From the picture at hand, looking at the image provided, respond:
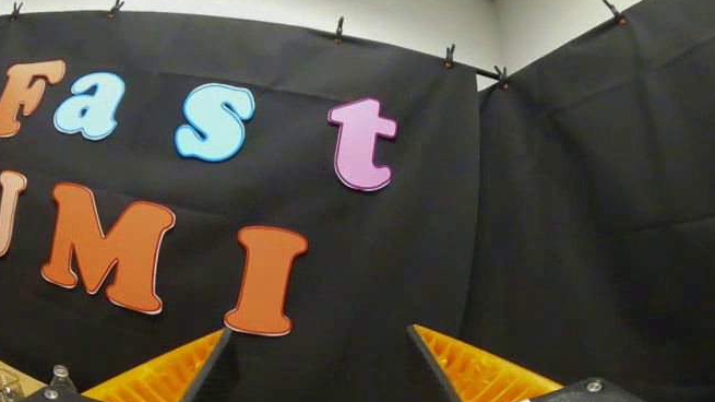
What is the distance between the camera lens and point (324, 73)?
33.43 inches

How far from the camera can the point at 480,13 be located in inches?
77.99

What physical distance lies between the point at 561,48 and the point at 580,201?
1.557ft

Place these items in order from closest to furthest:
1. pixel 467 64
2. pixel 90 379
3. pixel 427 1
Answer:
pixel 90 379, pixel 467 64, pixel 427 1

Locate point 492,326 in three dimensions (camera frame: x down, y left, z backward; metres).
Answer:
(0.354, -0.342, -0.777)

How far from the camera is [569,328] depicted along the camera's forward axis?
0.593 meters

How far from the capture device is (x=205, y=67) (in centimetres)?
77.4

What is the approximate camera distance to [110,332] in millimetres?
625

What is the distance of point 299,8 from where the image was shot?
1628 millimetres

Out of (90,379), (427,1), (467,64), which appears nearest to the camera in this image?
(90,379)

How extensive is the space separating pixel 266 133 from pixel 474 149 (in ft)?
1.807

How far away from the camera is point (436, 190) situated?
87.3cm

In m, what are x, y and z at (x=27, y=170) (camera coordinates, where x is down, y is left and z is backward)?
(-0.069, 0.830, -0.588)

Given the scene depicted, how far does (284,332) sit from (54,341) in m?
0.621

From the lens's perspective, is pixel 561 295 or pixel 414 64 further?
pixel 414 64

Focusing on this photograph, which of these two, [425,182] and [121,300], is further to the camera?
[425,182]

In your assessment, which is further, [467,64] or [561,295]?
[467,64]

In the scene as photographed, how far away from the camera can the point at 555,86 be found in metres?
0.765

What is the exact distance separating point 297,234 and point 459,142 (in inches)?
19.94

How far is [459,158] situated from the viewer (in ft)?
2.953

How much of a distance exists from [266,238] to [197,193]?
0.618ft

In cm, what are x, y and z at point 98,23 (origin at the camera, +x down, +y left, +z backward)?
(-62.7, 80.0, -73.5)

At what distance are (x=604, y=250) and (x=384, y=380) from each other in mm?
614
